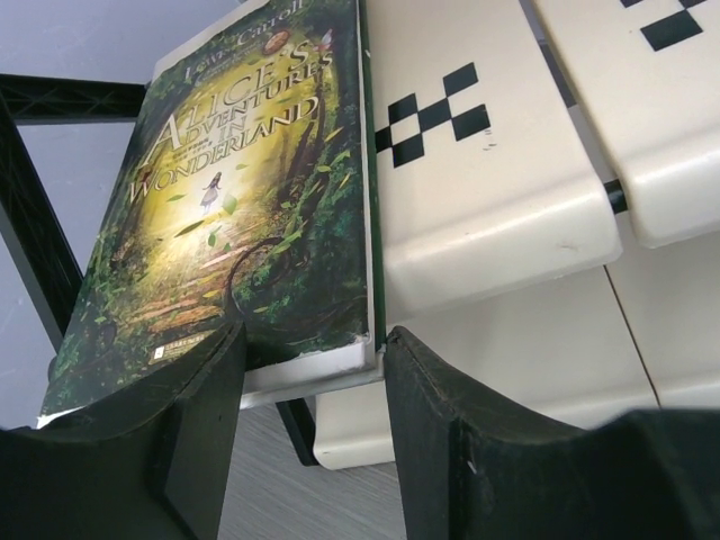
Please compare the point at (x=326, y=180) and the point at (x=522, y=240) and say which is nearer to the camera.
The point at (x=522, y=240) is in front.
Estimate the camera's range to the point at (x=401, y=91). A rough figure will do.
Roughly 20 cm.
depth of the point at (x=491, y=88)
A rough figure will do.
The camera is 18 cm from the point at (x=491, y=88).
Given 40 cm, is the point at (x=559, y=372) nearer the camera than that? Reply YES or NO.
YES
is the point at (x=232, y=213) behind the point at (x=662, y=100) depth-wise
Reply YES or NO.
YES
